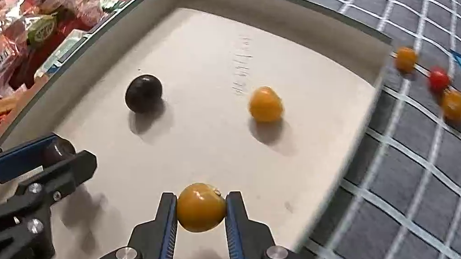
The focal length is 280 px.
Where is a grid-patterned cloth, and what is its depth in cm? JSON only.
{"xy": [431, 185], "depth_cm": 13.3}
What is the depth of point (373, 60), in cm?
17.2
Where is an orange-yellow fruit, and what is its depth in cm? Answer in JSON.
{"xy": [201, 207], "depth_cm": 10.9}
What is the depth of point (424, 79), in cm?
16.8
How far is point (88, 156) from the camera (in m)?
0.155
